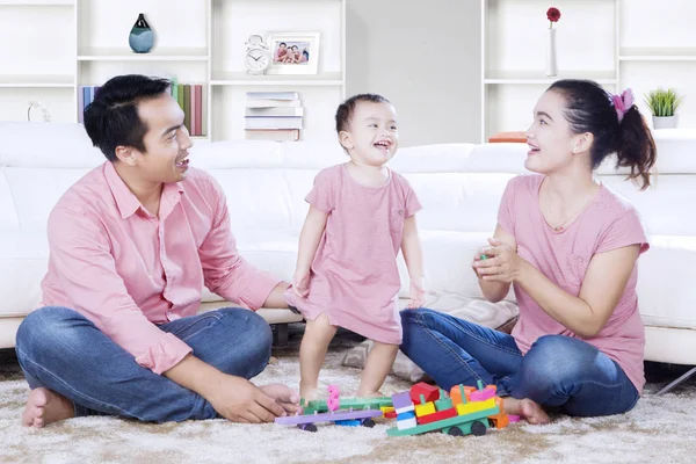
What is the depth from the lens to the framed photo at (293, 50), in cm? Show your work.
Opposite edges: (267, 44), (319, 44)
Real span across the view ~ 27.5 cm
Apparent span = 319 - 267 = 52 px
Focal length ~ 980 px
Distance from the camera = focal length * real span / apparent span = 980 * 27.5 / 52 = 518.3 cm
